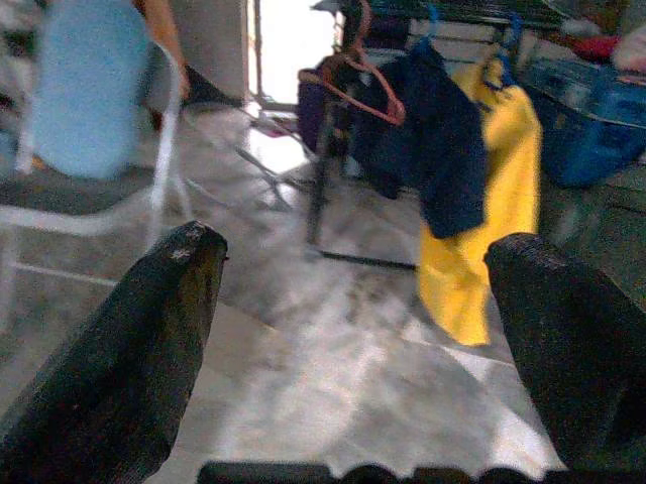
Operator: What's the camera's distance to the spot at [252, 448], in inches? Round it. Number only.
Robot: 32
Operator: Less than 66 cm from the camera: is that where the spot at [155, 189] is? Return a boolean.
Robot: false
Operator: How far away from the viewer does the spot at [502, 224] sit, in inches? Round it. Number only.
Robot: 29
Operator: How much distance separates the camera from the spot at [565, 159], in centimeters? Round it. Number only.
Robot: 104
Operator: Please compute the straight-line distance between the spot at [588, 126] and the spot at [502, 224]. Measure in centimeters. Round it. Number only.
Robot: 43
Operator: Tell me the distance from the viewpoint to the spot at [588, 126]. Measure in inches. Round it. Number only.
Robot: 38
